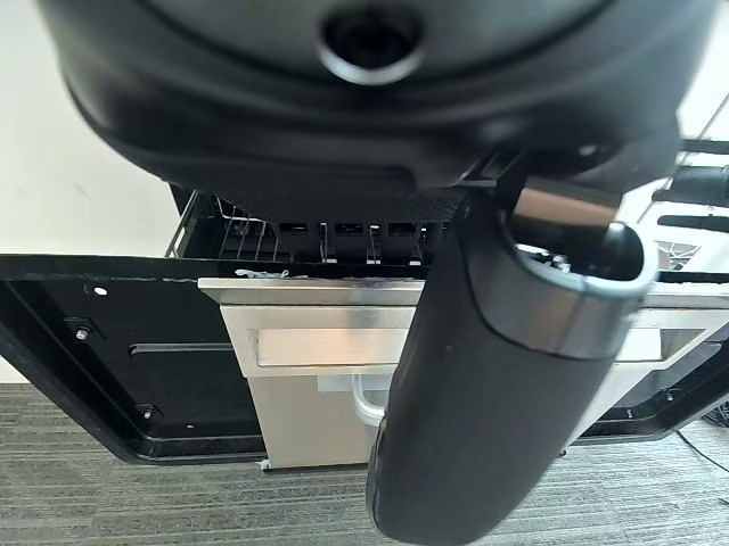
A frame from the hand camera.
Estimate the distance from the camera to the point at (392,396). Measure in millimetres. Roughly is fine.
81 mm
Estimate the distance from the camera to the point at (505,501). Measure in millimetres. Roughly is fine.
75 mm
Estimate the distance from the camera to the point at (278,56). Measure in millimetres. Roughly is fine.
44 mm
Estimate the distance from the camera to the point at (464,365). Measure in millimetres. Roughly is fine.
61 mm
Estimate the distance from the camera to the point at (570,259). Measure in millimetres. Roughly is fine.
61 mm
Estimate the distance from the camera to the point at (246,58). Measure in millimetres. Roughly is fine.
44 mm
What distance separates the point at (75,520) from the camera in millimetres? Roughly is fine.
597 mm
